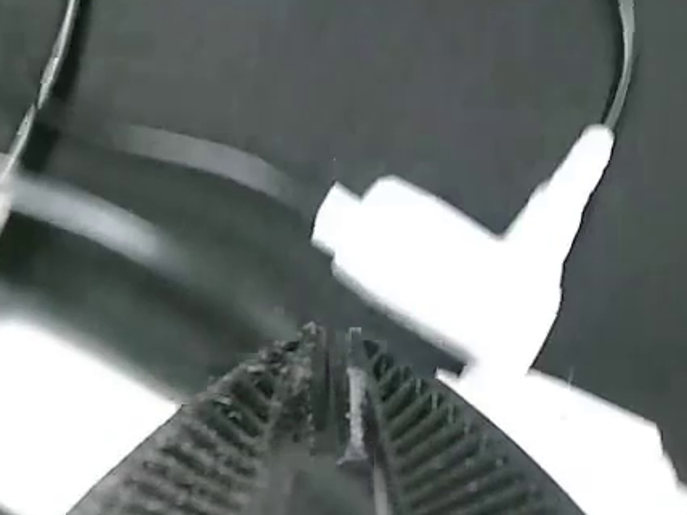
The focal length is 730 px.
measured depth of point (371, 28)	18 cm
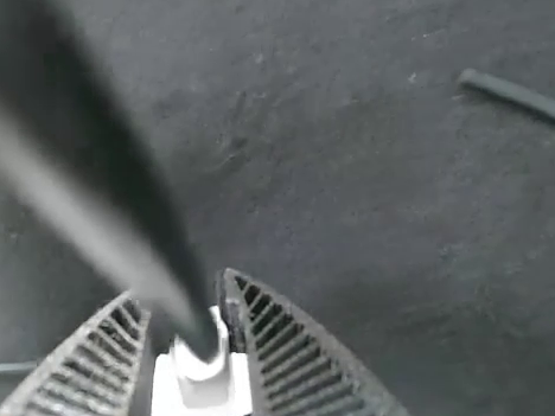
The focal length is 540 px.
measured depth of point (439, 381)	15 cm
